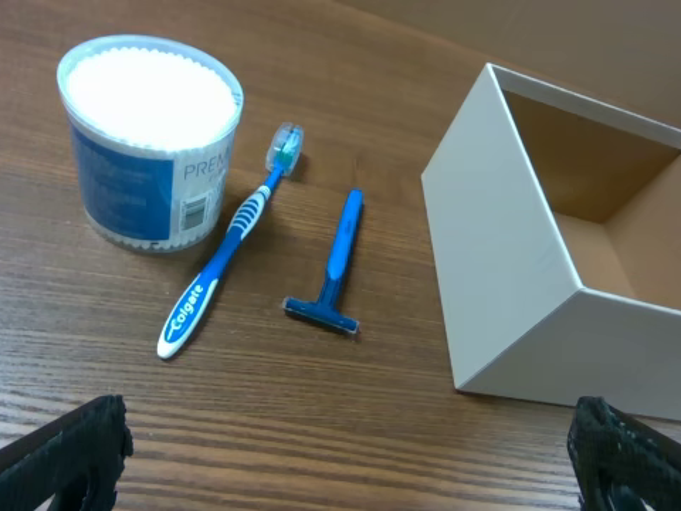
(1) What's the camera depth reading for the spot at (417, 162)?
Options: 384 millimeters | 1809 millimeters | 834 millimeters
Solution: 384 millimeters
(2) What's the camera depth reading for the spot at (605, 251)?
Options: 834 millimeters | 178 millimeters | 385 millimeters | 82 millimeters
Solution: 385 millimeters
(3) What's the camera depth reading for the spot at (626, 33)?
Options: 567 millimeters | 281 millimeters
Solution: 567 millimeters
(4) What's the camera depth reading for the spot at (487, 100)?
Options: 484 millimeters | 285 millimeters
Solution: 285 millimeters
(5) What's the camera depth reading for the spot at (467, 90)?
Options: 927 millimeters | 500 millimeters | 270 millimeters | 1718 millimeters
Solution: 500 millimeters
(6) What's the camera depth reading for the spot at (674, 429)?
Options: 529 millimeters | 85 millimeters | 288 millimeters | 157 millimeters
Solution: 288 millimeters
